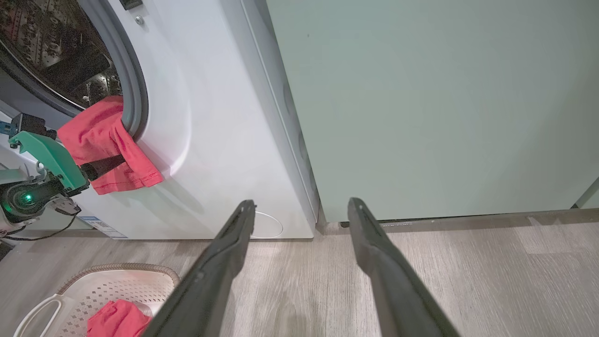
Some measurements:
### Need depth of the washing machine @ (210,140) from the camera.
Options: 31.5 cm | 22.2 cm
31.5 cm

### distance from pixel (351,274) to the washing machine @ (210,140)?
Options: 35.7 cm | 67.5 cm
35.7 cm

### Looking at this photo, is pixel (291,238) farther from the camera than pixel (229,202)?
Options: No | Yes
Yes

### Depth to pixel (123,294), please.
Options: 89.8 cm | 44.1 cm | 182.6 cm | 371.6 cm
44.1 cm

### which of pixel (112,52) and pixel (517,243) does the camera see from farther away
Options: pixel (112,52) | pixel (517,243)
pixel (517,243)

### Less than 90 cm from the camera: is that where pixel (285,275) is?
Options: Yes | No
Yes

